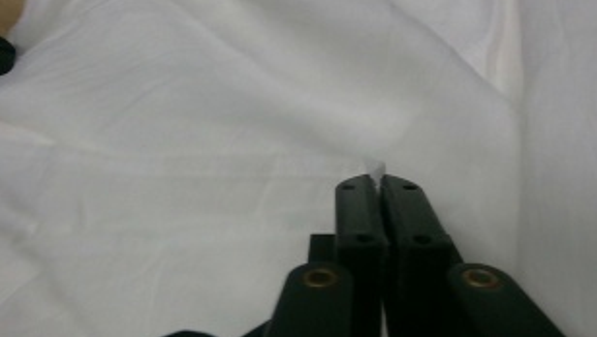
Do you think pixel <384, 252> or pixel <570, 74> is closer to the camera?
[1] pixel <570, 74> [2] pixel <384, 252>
[2] pixel <384, 252>
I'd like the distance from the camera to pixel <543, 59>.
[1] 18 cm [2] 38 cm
[1] 18 cm
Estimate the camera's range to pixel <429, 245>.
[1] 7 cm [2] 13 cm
[1] 7 cm
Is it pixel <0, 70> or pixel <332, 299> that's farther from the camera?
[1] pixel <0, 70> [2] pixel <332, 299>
[1] pixel <0, 70>
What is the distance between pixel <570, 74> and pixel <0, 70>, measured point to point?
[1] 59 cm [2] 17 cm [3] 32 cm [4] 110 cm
[3] 32 cm
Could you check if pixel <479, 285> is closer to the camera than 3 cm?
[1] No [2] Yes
[1] No
